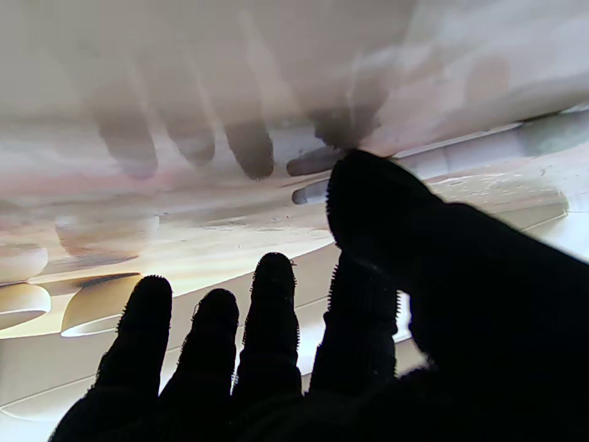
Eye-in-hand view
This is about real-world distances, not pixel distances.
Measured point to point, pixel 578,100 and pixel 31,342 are 20.6 in apart.
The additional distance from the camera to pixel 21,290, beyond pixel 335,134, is 12.3 in.
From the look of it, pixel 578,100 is 3.1 in from the camera.
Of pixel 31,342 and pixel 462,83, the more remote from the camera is pixel 31,342.
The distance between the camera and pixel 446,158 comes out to 3.8 in.
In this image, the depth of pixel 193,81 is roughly 1.7 in.
